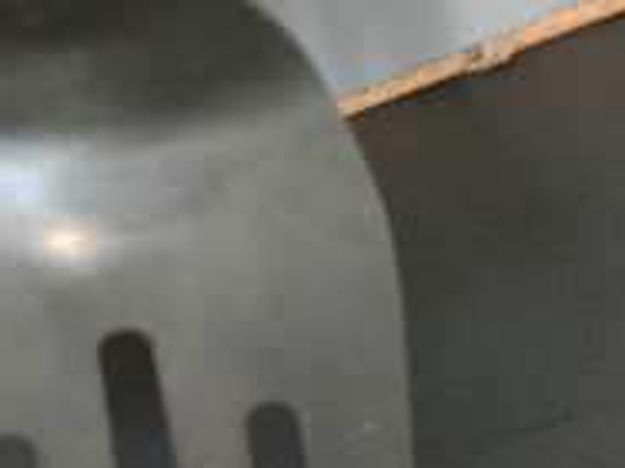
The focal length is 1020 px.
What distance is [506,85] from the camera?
424 mm

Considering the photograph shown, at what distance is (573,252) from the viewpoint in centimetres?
34.4

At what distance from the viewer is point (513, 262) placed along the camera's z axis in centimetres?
35.0

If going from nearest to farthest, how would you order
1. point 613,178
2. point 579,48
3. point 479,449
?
1. point 479,449
2. point 613,178
3. point 579,48

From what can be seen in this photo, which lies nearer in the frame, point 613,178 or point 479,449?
point 479,449

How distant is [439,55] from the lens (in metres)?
0.163

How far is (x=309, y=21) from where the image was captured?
15.5 centimetres

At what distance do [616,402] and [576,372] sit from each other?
0.016 m

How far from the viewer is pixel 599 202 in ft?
1.169

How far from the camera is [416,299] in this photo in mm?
352

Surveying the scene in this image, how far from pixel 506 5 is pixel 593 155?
8.92 inches

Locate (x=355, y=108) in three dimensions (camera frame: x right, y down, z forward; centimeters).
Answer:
(1.9, -5.5, 44.6)

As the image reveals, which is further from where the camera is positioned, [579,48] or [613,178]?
[579,48]

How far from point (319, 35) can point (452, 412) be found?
0.596 ft

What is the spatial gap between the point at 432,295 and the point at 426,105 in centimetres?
11.2

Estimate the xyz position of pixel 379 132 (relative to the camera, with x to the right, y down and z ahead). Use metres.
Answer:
(0.028, -0.043, 0.431)

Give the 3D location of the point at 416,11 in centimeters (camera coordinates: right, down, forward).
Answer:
(1.6, -3.4, 15.8)

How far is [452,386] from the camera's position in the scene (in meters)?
0.320

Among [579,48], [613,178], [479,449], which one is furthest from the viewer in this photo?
[579,48]

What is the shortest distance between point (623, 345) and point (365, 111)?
0.175 metres

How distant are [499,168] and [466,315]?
0.074 m

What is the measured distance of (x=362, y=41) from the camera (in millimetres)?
159
